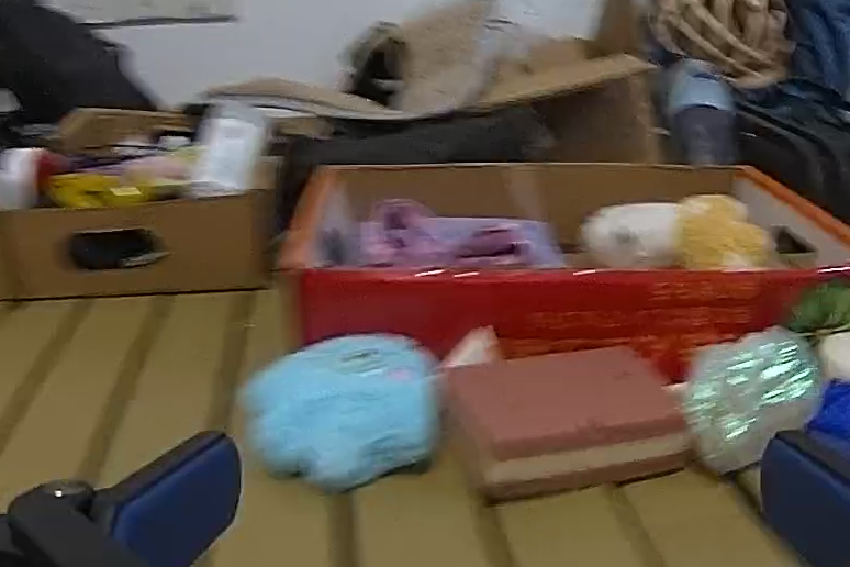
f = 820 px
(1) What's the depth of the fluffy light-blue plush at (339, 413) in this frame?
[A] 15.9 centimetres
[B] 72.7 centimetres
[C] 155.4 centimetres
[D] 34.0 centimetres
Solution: D
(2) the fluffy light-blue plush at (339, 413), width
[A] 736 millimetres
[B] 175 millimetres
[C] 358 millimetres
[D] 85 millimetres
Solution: D
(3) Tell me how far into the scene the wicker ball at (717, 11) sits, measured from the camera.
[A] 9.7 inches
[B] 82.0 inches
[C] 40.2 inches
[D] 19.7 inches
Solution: C
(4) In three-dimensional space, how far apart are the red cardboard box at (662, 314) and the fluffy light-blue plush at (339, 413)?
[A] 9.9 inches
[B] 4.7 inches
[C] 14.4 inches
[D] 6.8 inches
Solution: D
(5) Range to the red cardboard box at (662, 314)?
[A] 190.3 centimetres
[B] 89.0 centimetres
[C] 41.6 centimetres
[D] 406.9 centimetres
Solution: C
